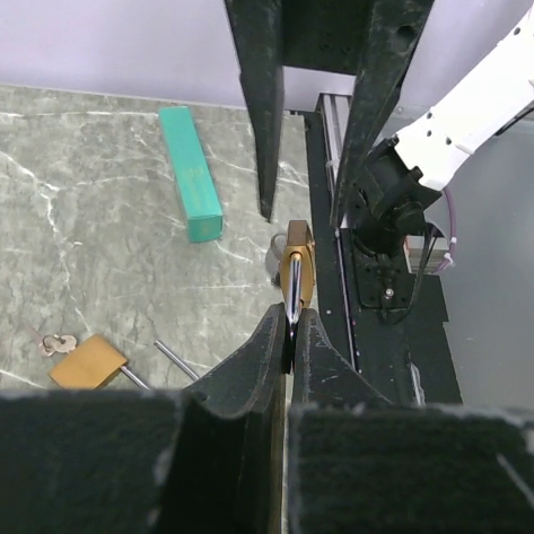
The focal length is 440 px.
The depth of the padlock seen at (x=92, y=365) is 16.7 in.
The physical width of the teal box seen at (x=197, y=189) comes out to 1.6 in.
The teal box seen at (x=197, y=189) appears at a camera distance of 20.4 in.
